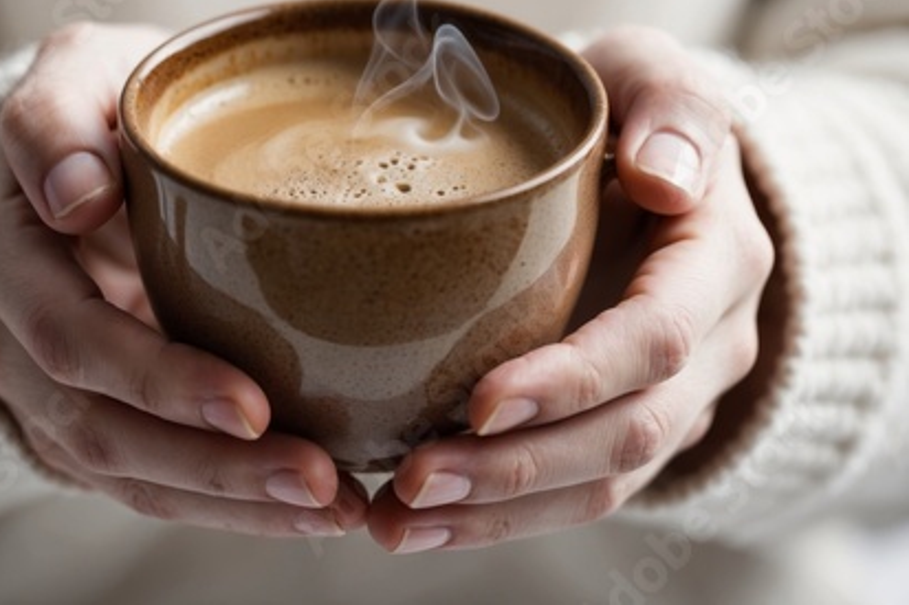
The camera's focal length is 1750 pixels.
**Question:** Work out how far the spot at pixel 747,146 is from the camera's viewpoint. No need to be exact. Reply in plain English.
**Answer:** Seen from the camera, the spot at pixel 747,146 lies at a depth of 0.44 m.

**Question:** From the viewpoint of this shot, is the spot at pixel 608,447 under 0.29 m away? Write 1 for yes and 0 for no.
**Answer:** 0

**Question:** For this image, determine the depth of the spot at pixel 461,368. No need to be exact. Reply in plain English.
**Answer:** From where the picture was taken, the spot at pixel 461,368 is about 0.35 m away.

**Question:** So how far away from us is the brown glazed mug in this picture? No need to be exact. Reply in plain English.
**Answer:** From the look of it, the brown glazed mug is 0.33 m from the camera.

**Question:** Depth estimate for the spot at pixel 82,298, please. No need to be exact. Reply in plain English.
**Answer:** Along the camera's viewing axis, the spot at pixel 82,298 is 0.37 m out.

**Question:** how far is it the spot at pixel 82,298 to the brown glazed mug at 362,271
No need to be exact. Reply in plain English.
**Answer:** Between the spot at pixel 82,298 and the brown glazed mug at 362,271, the distance is 0.07 m.

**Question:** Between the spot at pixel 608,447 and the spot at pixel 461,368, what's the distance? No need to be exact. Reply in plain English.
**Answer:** Straight-line distance, the spot at pixel 608,447 to the spot at pixel 461,368: 0.04 m.

